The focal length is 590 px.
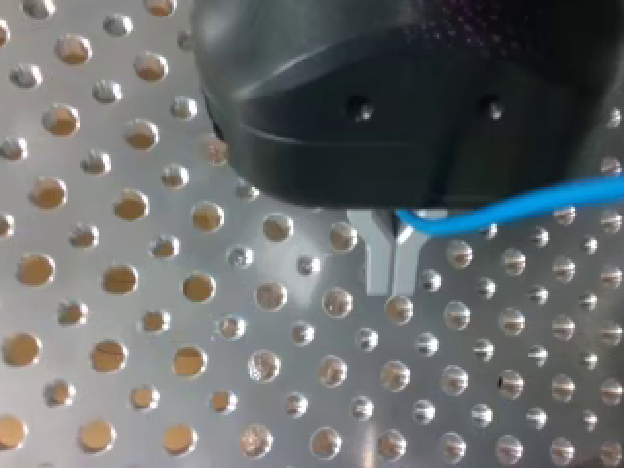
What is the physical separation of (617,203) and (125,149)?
16.8 centimetres

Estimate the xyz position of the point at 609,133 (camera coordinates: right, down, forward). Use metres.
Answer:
(0.110, -0.037, 0.214)

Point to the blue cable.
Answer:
(572, 195)

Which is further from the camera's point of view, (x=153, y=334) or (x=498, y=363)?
(x=498, y=363)

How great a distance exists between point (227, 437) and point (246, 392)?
0.01 meters

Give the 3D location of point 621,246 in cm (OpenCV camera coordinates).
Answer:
(11.1, 0.4, 20.7)

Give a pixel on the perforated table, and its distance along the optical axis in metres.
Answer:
(123, 322), 0.158 metres

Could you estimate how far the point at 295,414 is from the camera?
0.544ft

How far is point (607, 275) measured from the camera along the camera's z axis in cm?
20.4

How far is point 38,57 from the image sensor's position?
16.4 cm

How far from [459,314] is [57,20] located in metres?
0.14

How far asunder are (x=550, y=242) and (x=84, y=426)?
0.15 metres

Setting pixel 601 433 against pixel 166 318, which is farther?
pixel 601 433

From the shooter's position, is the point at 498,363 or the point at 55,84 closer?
the point at 55,84

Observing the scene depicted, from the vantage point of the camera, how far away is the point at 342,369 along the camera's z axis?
17.2 centimetres

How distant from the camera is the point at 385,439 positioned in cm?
17.2

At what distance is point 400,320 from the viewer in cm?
17.9

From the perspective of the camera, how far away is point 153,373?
158mm

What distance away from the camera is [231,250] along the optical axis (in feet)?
0.56
